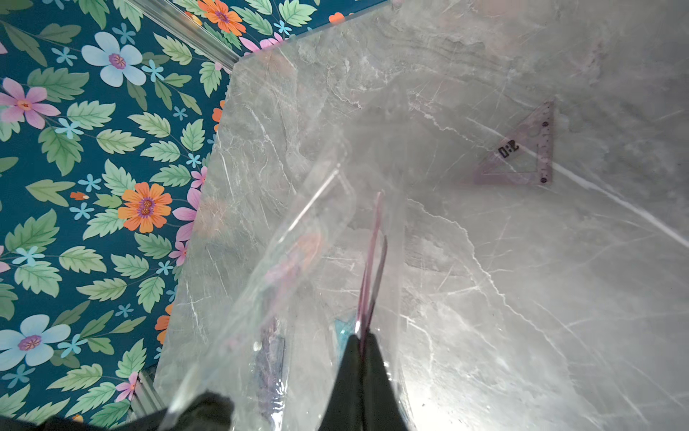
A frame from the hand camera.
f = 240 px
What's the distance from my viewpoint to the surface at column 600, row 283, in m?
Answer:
~0.183 metres
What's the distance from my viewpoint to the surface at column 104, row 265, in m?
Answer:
~0.501 metres
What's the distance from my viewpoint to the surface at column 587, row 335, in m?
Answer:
~0.182 metres
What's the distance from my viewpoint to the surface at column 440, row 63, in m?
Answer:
~0.290 metres
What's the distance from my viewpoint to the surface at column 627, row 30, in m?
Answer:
~0.202 metres
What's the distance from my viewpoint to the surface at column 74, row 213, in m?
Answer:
~0.459 metres
